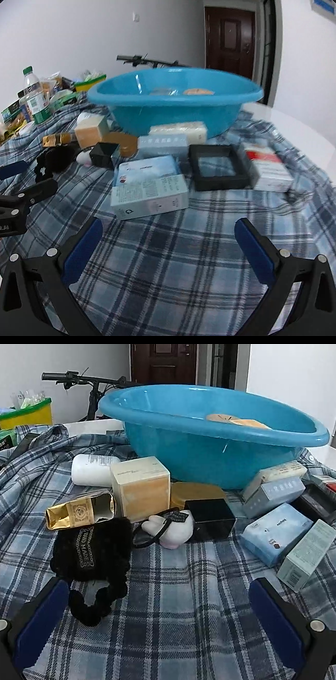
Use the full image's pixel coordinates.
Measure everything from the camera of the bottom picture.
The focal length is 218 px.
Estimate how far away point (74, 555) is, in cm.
15.0
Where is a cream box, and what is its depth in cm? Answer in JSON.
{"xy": [140, 487], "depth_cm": 19.8}
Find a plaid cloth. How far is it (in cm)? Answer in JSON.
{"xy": [159, 630], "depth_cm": 13.8}
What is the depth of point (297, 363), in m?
1.083
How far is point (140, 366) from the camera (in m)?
3.362
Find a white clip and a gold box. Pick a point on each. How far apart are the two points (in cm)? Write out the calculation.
White clip: pixel (170, 530), depth ≈ 17.5 cm
Gold box: pixel (80, 512), depth ≈ 15.9 cm
Offset in the image plane ≈ 7.1 cm
Depth offset = 17.5 - 15.9 = 1.6 cm
Distance = √(offset in the image plane² + depth offset²) = √(7.1² + 1.6²) = 7.3 cm
